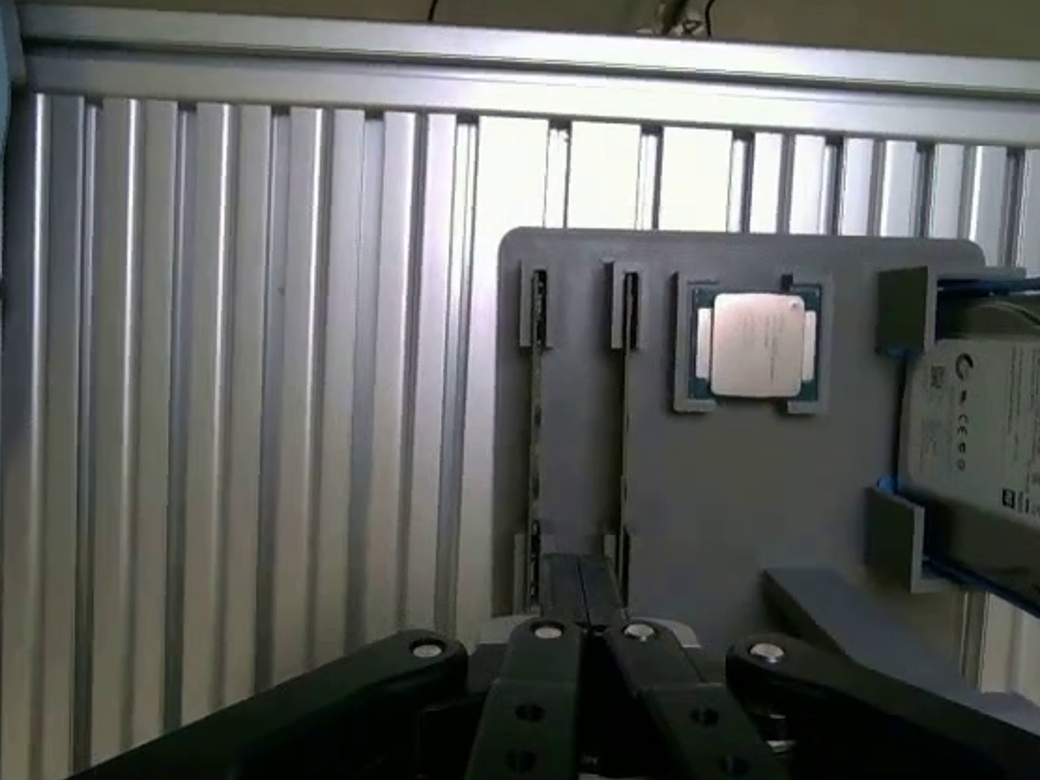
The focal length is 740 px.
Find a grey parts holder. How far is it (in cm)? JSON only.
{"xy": [700, 500], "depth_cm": 31.7}
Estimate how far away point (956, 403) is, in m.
0.27
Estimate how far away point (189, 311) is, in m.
0.32
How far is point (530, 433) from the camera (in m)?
0.32
